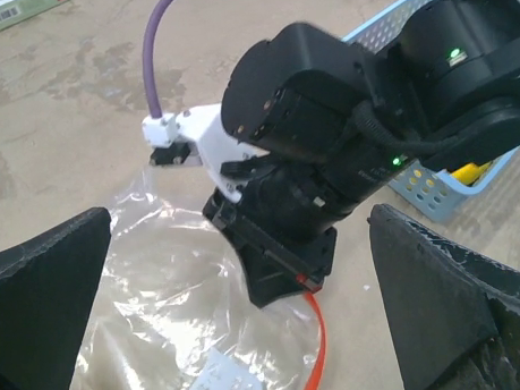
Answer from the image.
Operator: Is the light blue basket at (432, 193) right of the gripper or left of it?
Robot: right
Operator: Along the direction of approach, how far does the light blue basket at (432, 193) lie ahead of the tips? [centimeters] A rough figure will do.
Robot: 17
